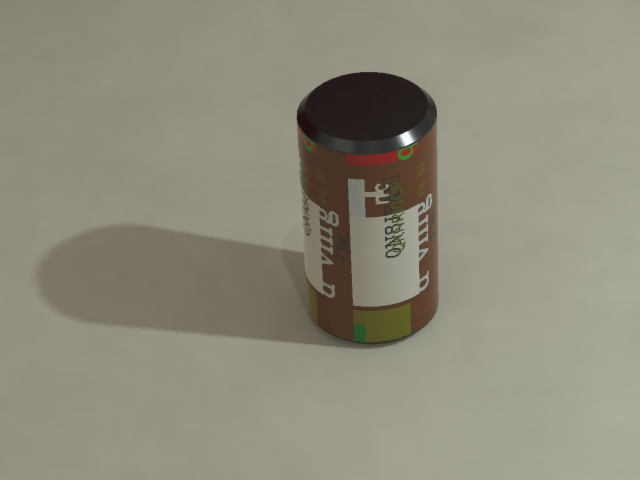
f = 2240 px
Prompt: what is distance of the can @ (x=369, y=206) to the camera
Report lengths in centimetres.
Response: ~104.3 centimeters

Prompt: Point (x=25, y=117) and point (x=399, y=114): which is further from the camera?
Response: point (x=25, y=117)

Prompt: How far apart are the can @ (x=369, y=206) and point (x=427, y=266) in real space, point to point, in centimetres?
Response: ~5.7 centimeters

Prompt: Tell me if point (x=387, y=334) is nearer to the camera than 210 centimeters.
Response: yes

